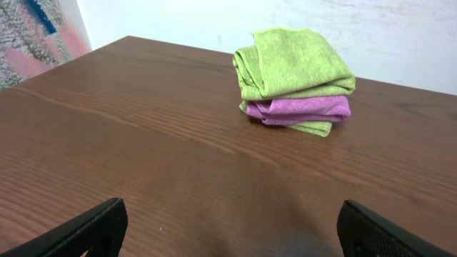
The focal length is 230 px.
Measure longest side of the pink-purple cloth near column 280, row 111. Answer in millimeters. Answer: Best guess, 146 millimeters.
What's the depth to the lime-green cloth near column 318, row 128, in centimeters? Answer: I'd say 36.1 centimeters.
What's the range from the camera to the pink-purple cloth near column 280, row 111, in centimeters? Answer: 32.3 centimeters, roughly.
